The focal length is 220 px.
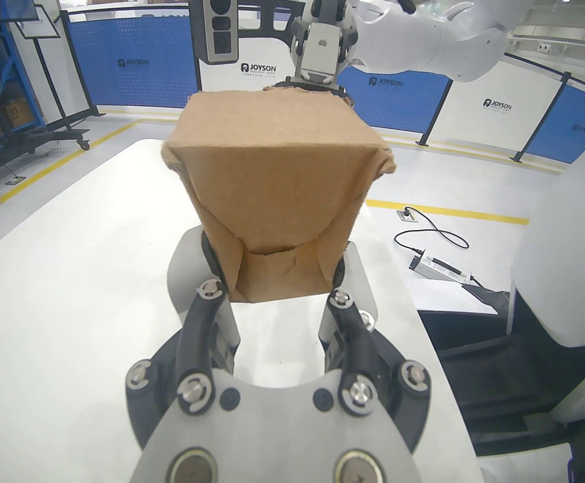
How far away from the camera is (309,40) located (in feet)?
0.447

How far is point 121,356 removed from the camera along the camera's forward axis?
0.202 m

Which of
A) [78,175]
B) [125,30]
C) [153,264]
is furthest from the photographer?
[125,30]

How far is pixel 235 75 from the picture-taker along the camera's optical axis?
7.944ft

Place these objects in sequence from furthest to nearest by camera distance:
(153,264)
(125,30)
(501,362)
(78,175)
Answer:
(125,30), (78,175), (501,362), (153,264)

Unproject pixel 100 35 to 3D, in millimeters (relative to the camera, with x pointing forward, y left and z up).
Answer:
(2176, 2017, 2366)

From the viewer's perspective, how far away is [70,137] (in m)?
1.895

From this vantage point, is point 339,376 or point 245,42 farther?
point 245,42

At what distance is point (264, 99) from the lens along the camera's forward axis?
81 mm

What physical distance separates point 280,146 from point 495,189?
2.961 m

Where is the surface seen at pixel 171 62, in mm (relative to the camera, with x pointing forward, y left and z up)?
(2368, 1237, 2087)

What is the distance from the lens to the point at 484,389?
46.0cm

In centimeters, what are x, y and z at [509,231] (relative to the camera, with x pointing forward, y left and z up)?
(153.8, -173.7, 11.0)

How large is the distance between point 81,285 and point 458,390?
75.4 cm

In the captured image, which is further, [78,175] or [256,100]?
[78,175]

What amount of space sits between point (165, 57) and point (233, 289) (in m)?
3.348

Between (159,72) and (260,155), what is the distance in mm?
3419

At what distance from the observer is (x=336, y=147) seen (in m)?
0.062

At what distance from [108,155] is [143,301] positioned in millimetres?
2331

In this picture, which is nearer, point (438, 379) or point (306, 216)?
point (306, 216)

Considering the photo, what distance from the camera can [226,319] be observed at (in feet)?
0.290

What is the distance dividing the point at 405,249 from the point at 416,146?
2235 mm

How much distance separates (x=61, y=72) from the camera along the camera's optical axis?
2.172 m
